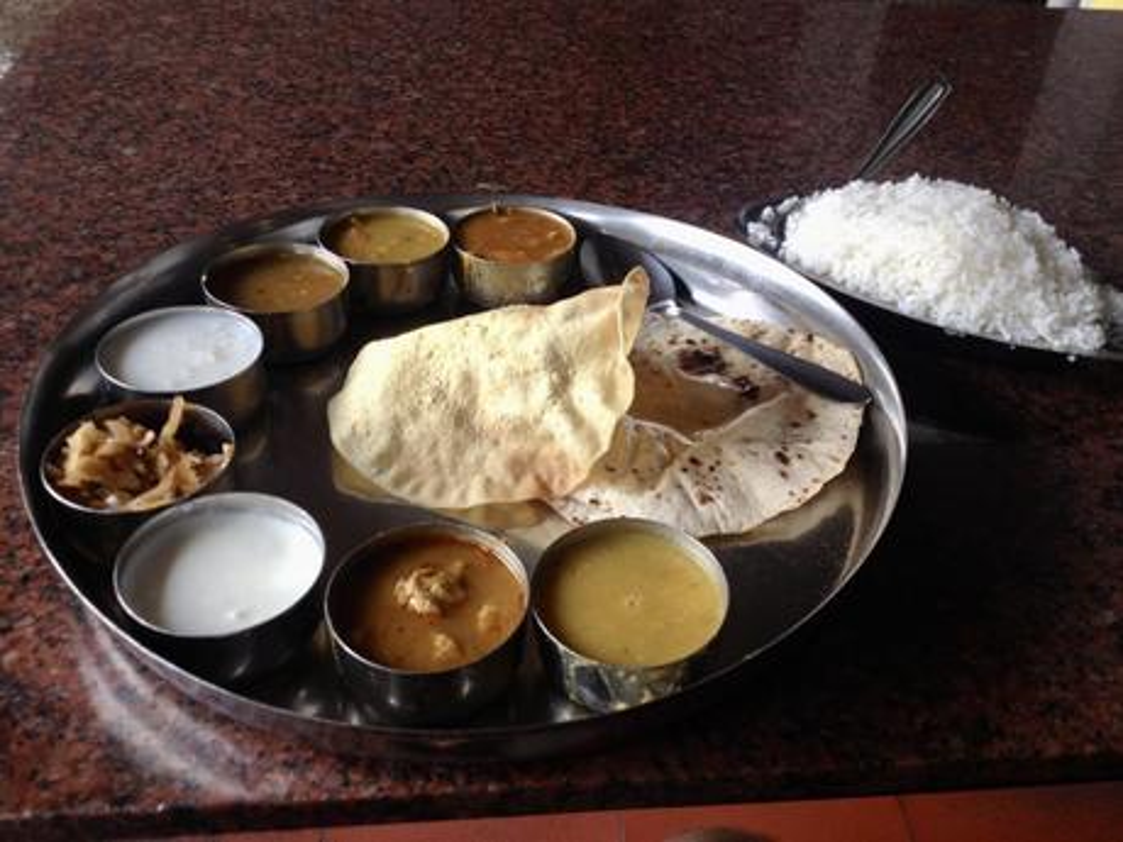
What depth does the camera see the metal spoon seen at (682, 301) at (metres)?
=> Roughly 0.714 metres
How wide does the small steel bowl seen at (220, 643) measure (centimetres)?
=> Roughly 6.7 centimetres
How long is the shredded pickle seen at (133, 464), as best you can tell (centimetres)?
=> Roughly 6.3 centimetres
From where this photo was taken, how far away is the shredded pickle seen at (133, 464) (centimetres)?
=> Roughly 58.1 centimetres
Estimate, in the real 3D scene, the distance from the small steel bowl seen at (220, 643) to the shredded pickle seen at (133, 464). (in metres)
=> Roughly 0.099 metres
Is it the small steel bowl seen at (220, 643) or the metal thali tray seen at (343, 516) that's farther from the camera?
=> The metal thali tray
